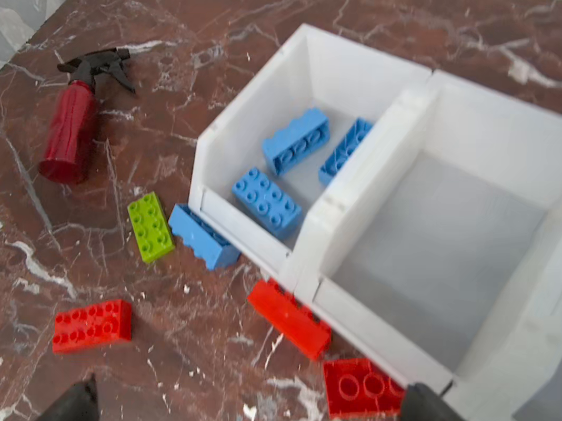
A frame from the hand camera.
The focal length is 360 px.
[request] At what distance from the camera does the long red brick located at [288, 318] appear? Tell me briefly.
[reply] Maybe 255 mm.
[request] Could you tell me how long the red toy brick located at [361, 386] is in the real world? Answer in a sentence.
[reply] It measures roughly 46 mm.
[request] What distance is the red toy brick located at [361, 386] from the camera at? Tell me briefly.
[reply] 237 mm, roughly.
